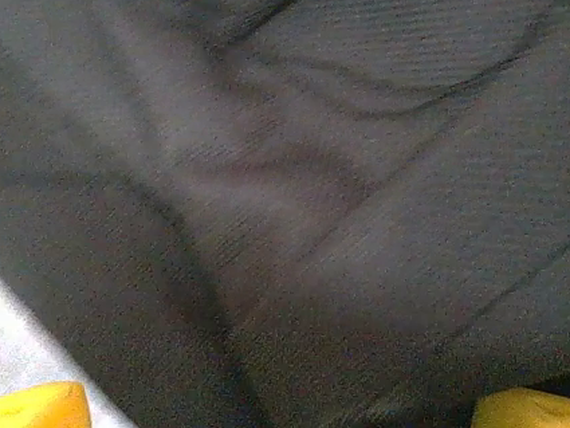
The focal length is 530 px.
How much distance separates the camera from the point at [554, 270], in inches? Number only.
2.9
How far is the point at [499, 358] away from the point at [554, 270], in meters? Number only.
0.015
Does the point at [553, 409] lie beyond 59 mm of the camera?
Yes
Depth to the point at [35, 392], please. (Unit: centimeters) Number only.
8.5
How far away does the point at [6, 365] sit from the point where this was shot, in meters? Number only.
0.182
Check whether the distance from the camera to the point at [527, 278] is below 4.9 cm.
No
